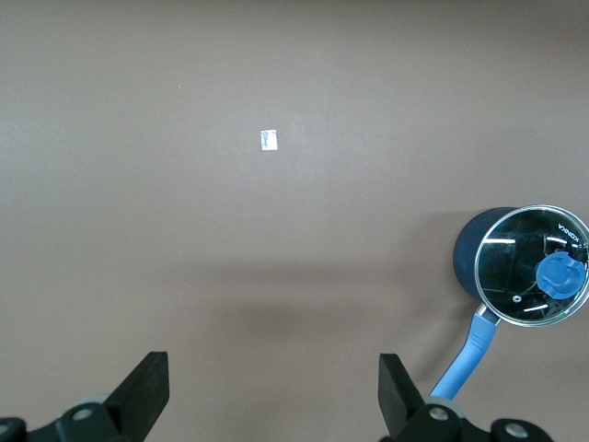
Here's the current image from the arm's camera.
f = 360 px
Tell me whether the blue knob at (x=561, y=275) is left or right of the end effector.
right
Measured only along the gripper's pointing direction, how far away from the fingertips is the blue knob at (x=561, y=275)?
~11.0 in
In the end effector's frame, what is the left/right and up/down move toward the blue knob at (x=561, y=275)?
right: 13.5 in and down: 1.0 in
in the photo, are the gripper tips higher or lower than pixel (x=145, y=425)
higher
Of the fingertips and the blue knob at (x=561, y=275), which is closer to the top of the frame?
the blue knob at (x=561, y=275)
